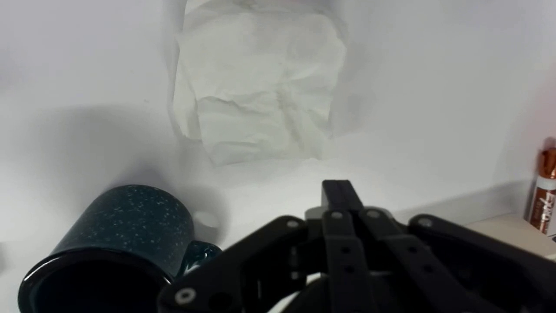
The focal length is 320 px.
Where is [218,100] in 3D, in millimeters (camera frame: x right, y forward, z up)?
(-49, 255, 46)

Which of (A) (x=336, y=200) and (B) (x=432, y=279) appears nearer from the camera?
(B) (x=432, y=279)

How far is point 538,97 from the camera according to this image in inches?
11.14

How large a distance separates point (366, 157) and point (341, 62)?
0.09m

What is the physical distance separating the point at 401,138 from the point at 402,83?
0.05 metres

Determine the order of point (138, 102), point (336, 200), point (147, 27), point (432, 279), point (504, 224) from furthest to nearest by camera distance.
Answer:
point (504, 224)
point (138, 102)
point (147, 27)
point (336, 200)
point (432, 279)

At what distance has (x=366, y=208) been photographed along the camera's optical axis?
0.439ft

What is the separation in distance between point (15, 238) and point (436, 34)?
1.320ft

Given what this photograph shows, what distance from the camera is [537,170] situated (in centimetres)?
31.7

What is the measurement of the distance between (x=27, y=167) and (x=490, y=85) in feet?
1.30

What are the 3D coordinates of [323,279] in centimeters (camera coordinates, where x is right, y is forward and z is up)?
(1.3, 9.1, -3.5)

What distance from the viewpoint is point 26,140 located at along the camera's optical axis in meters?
0.25

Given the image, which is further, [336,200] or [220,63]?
[220,63]

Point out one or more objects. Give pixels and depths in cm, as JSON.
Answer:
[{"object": "tissue", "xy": [260, 82], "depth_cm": 24.7}]

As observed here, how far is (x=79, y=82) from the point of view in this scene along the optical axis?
0.24m

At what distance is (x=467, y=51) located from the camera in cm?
25.9

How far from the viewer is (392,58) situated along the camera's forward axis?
255 mm

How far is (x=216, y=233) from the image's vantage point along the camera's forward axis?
1.017 ft
